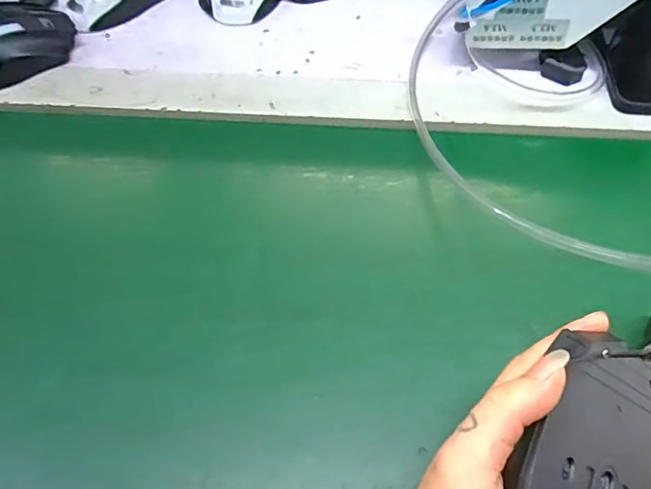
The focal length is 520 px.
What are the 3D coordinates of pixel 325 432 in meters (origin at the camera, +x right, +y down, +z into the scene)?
(0.001, 0.111, 0.305)

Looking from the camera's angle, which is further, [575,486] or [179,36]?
[179,36]

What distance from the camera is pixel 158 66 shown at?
19.32 inches

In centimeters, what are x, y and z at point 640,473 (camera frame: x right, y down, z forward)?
(13.4, 9.7, 20.2)

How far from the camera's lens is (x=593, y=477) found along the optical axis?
0.641 feet

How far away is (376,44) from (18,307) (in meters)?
0.359

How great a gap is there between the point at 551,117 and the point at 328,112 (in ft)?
0.621

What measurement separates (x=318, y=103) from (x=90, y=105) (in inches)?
7.32

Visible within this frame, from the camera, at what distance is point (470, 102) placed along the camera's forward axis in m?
0.441

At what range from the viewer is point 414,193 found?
0.412 metres

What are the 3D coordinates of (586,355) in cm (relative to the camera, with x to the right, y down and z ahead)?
(11.1, 4.7, 20.7)

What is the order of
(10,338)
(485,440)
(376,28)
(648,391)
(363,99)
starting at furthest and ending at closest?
(376,28) → (363,99) → (10,338) → (648,391) → (485,440)

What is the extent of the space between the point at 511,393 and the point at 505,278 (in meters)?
0.175

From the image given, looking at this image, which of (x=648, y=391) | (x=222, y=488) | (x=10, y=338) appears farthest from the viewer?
(x=10, y=338)

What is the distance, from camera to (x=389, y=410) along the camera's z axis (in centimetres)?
30.7

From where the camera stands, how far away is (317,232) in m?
0.397

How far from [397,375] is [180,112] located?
28.2 cm

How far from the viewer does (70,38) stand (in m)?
0.506

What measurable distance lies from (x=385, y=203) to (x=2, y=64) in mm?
336

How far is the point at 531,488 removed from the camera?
0.610ft

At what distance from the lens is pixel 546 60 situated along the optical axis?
1.455 ft

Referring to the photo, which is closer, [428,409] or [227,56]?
[428,409]

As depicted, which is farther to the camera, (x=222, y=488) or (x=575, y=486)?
(x=222, y=488)
